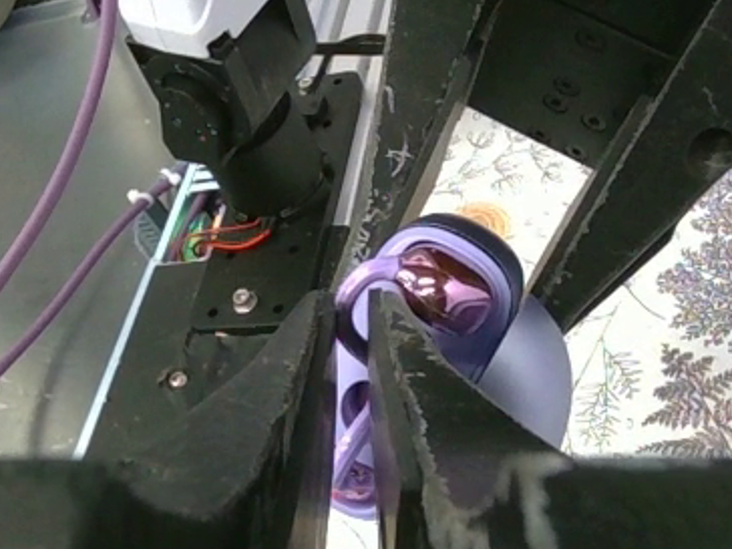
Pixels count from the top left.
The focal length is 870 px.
Quick one: depth of pixel [348, 210], in centimeters?
The depth of pixel [348, 210] is 50.8 cm.
How far is pixel [163, 282] from me, looking through this camera, in centimeters?
In this image, the depth of pixel [163, 282] is roughly 51.8 cm.
Say the depth of pixel [628, 61]. Answer in centimeters.
Pixel [628, 61] is at a depth of 16.9 cm.
the depth at pixel [1, 21], in centimeters?
Pixel [1, 21] lies at roughly 78.8 cm from the camera.
Which is farther away in this picture, pixel [698, 449] or pixel [240, 117]?
As for pixel [698, 449] and pixel [240, 117], the farther away is pixel [240, 117].
